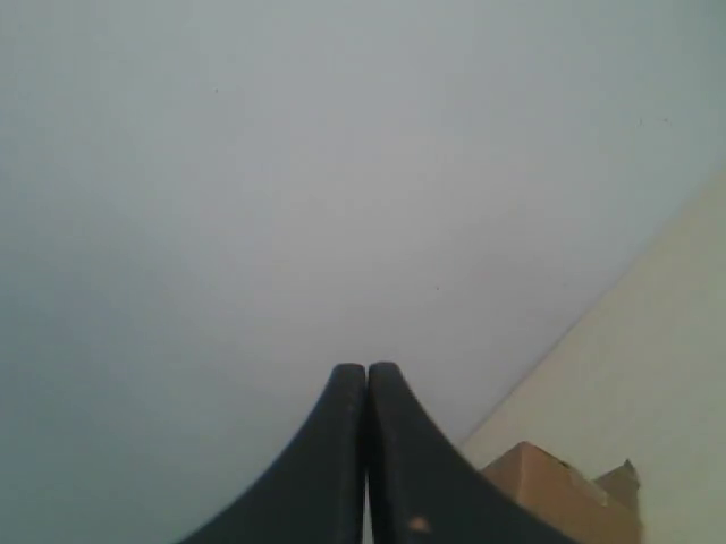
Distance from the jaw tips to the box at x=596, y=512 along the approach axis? 198 millimetres
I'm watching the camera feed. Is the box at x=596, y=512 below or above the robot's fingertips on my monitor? Below
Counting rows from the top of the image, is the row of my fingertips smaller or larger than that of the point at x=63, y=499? Smaller
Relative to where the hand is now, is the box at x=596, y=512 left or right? Right
